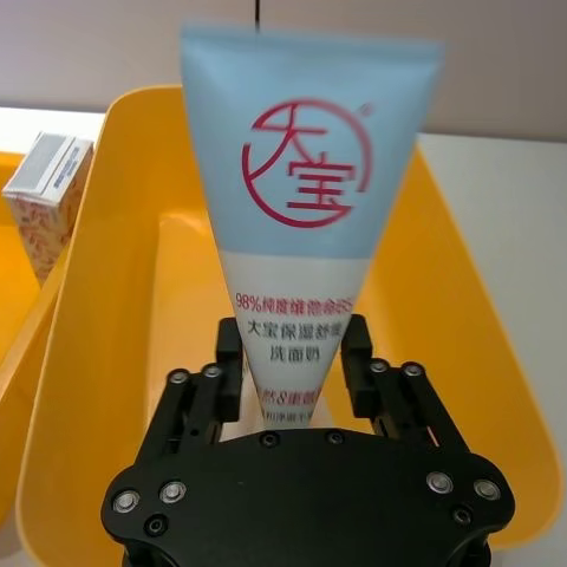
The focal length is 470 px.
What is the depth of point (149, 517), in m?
0.103
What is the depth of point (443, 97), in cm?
49.8
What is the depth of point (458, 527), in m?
0.097
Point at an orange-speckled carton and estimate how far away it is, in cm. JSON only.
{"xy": [43, 194], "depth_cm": 27.0}
